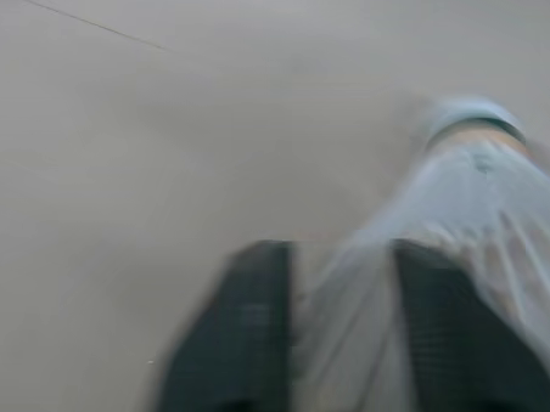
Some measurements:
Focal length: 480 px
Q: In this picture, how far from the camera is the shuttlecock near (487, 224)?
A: The shuttlecock near (487, 224) sits about 4.3 inches away.
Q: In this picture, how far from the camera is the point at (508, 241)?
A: The point at (508, 241) sits about 4.2 inches away.
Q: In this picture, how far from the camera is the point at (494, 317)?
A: The point at (494, 317) sits about 2.8 inches away.
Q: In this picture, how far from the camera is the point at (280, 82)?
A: The point at (280, 82) sits about 6.1 inches away.
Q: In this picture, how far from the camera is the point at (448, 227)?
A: The point at (448, 227) sits about 4.3 inches away.
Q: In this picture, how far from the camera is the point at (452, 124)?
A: The point at (452, 124) sits about 5.2 inches away.
